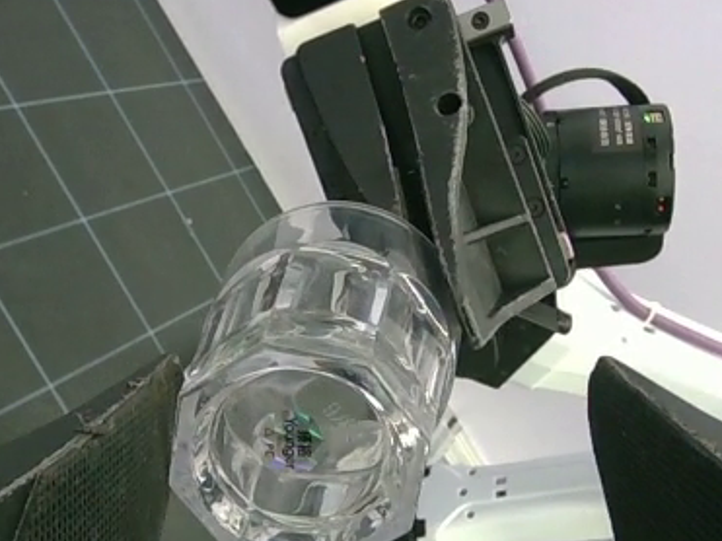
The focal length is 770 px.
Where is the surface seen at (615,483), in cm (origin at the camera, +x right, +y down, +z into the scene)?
(4.5, 3.8, 13.1)

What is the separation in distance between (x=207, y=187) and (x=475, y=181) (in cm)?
57.0

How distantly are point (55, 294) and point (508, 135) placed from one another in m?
0.450

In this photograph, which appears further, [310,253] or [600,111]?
[600,111]

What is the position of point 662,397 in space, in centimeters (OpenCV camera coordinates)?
(4.7, 2.0, 11.6)

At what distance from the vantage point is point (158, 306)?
667 millimetres

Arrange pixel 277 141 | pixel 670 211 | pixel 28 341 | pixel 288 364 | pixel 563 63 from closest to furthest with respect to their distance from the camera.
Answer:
pixel 288 364
pixel 670 211
pixel 28 341
pixel 563 63
pixel 277 141

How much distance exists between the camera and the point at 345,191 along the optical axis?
251mm

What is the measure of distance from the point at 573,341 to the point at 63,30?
22.57 inches

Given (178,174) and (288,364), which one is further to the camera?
(178,174)

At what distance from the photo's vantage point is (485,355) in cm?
36.6

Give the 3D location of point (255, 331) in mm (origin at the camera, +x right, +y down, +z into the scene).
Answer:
(-20, 12, 146)

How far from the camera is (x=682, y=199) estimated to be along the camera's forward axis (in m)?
0.728

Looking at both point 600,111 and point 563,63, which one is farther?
point 563,63

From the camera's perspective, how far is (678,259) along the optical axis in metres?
0.746

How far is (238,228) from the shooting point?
786 millimetres

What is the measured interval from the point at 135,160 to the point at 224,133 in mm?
138

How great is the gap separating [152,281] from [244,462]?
0.557 meters

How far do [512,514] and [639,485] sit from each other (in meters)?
0.443

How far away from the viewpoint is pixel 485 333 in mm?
185

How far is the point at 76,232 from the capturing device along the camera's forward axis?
636 millimetres

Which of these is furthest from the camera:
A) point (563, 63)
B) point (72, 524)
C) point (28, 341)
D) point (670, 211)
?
point (563, 63)

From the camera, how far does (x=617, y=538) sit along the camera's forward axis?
0.427ft
